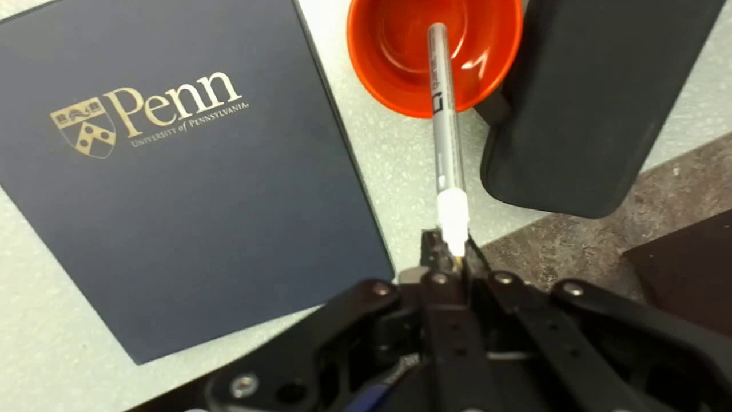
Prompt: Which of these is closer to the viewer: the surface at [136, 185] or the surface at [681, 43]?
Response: The surface at [681, 43]

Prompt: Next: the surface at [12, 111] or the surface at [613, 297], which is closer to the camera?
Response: The surface at [613, 297]

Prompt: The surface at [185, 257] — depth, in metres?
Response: 0.357m

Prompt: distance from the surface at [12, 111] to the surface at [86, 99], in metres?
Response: 0.052m

